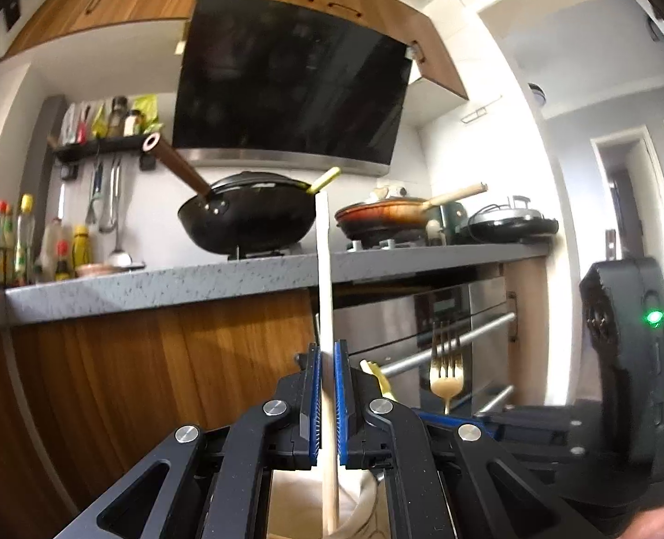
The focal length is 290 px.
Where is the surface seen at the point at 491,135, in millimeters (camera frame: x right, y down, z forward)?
(717, -609, 1035)

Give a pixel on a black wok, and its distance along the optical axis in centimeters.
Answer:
(246, 221), 55.1 centimeters

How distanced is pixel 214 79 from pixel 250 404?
89.9 centimetres

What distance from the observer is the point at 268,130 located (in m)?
0.885

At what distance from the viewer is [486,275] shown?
0.728 meters

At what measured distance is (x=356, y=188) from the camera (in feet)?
3.880

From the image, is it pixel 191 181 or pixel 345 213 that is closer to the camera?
pixel 191 181

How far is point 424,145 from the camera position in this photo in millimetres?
1409

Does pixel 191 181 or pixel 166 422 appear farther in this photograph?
pixel 191 181

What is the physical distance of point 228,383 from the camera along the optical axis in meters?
0.338

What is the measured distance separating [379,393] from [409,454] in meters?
0.033

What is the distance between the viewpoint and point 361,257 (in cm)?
42.6

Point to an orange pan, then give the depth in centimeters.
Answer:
(385, 217), 78.8 centimeters

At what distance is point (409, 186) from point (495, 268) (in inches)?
29.29

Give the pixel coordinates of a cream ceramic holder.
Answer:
(352, 508)

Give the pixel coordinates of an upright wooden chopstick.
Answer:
[324, 309]

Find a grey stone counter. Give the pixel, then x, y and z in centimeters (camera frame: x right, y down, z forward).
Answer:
[167, 286], at (-19.0, 1.8, 29.0)

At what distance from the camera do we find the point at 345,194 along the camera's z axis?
115.5 cm

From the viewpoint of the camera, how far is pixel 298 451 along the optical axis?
2.53 inches

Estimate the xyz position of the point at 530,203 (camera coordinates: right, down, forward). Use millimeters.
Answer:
(758, -259, 877)

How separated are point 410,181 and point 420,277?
2.825 feet

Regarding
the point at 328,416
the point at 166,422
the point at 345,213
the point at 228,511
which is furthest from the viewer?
the point at 345,213
